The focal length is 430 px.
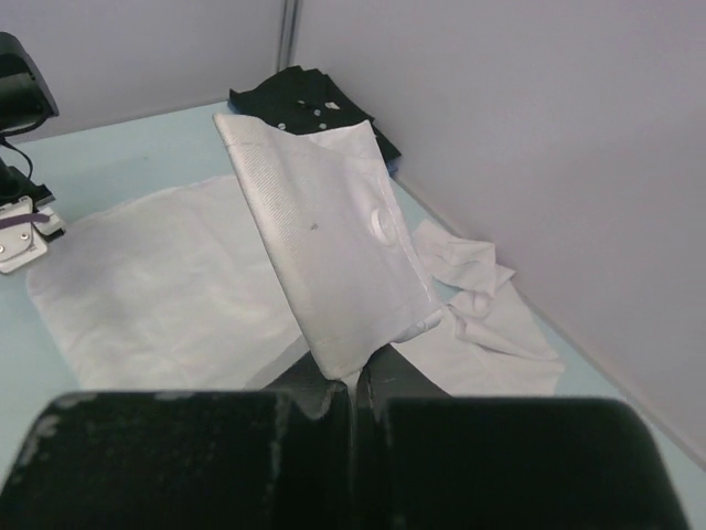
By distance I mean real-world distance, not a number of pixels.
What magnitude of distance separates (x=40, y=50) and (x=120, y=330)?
0.465 m

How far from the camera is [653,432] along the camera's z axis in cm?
63.2

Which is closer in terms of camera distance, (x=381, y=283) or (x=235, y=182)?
(x=381, y=283)

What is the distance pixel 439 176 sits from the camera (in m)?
0.794

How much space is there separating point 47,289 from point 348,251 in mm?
571

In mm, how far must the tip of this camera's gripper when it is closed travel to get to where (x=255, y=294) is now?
473

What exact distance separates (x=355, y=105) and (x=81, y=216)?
0.517 meters

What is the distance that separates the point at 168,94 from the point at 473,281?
2.234 ft

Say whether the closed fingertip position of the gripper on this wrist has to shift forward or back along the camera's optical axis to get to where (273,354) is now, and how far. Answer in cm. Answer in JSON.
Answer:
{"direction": "forward", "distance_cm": 40.1}

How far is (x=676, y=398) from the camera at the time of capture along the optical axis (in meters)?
0.625

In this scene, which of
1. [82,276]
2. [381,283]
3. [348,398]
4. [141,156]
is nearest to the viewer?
[348,398]

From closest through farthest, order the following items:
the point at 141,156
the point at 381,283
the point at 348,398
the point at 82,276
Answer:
the point at 348,398 < the point at 381,283 < the point at 82,276 < the point at 141,156

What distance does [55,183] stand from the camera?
25.04 inches

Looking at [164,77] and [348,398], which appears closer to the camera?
[348,398]

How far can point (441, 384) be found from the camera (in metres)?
0.583

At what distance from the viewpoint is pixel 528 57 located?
1.929 ft

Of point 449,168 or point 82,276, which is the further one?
point 449,168

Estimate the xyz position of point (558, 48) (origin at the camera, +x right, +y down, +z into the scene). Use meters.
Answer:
(0.261, -0.285, 0.554)

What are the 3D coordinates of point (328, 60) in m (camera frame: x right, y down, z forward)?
(-0.062, -0.430, 0.889)

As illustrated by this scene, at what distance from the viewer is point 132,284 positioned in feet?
1.857

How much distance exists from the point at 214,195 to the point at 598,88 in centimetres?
56.9

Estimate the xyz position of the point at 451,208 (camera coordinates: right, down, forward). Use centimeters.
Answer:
(17.4, -11.1, 80.3)

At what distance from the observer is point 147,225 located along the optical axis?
62.7cm

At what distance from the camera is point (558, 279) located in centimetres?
69.5

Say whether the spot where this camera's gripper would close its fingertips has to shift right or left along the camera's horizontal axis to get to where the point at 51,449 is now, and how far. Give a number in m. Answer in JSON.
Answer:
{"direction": "left", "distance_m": 0.022}

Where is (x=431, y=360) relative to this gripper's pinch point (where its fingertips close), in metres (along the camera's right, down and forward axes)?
(0.104, 0.113, 0.454)

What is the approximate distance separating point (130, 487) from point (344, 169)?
104 mm
